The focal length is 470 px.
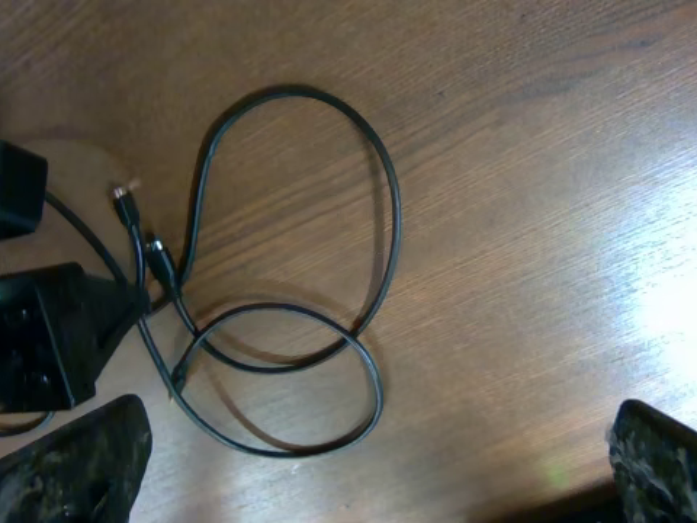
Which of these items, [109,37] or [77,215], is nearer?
[109,37]

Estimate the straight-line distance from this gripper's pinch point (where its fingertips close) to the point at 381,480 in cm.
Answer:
34.1

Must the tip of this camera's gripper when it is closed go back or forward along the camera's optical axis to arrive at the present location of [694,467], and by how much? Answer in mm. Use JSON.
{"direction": "back", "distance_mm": 27}

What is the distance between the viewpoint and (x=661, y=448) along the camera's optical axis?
3.01 inches

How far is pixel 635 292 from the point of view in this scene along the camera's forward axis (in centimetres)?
31.4

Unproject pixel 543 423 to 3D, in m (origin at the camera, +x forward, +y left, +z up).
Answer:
(0.360, -0.154, -0.128)

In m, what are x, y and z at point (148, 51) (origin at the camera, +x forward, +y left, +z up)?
(0.300, 0.124, 0.131)

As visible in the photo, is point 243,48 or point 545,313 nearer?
point 243,48

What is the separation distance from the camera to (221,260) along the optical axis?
1.128ft

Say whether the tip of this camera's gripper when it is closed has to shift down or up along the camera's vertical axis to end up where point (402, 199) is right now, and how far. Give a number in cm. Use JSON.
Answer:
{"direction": "up", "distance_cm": 7.5}

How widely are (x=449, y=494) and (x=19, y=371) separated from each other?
12.92 inches

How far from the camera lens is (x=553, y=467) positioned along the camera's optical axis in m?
0.37

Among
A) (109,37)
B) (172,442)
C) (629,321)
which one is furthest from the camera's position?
(172,442)

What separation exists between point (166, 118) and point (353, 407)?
250mm

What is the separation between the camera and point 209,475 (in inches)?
16.49

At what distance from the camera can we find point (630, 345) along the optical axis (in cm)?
32.8

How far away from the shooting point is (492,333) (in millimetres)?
338

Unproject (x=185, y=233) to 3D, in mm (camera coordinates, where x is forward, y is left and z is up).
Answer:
(340, 114, 20)

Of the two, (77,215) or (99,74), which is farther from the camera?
(77,215)

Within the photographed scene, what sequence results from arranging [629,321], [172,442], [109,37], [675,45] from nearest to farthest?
[675,45] < [109,37] < [629,321] < [172,442]

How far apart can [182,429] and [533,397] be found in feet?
0.94

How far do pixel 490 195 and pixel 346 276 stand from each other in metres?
0.11

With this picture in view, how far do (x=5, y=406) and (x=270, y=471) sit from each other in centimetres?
23.4

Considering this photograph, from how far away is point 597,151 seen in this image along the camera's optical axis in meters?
0.29

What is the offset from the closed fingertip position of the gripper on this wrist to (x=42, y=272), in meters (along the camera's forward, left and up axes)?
(0.138, 0.151, 0.029)

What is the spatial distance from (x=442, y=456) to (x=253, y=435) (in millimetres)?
157

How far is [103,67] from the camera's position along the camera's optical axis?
0.31m
